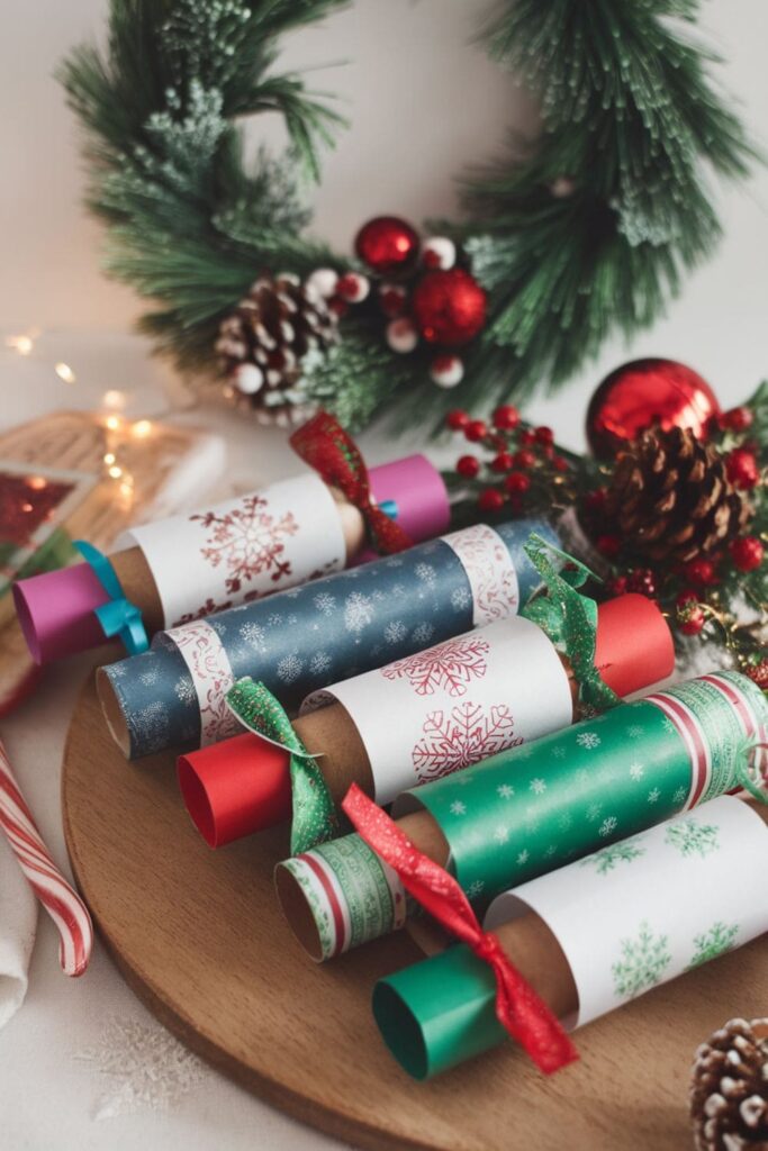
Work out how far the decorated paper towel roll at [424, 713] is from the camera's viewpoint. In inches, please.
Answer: About 32.1 inches.
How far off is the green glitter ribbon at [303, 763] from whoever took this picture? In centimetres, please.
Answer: About 80.3 centimetres.
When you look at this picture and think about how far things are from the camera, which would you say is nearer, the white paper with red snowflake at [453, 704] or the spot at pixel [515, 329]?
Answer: The white paper with red snowflake at [453, 704].
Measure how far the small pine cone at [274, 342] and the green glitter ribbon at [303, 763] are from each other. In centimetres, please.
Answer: About 35.8 centimetres.
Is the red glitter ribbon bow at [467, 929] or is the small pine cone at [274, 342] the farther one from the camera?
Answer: The small pine cone.
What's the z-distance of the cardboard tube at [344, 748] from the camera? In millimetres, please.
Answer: About 806 millimetres.
